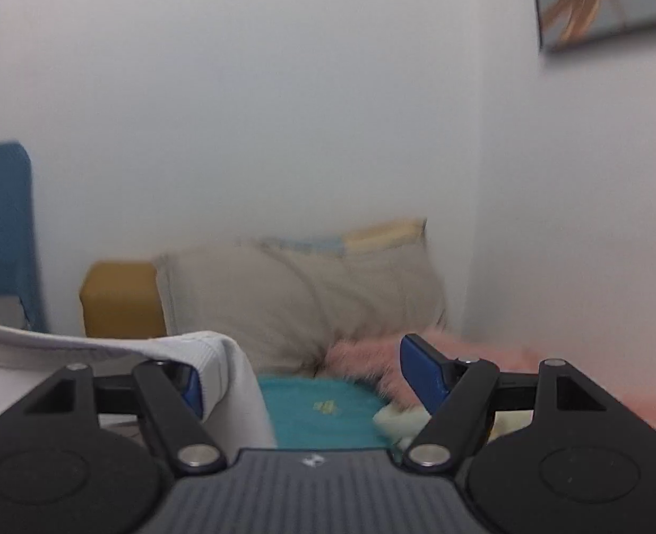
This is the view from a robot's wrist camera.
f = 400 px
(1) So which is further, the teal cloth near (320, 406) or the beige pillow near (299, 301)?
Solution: The beige pillow, it's more distant.
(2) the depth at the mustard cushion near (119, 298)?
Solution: About 86.9 centimetres.
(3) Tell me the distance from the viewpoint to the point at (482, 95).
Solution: That's 104.8 centimetres.
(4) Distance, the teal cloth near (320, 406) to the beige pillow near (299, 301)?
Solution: It comes to 24.5 centimetres.
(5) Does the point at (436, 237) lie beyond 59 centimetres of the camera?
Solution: yes
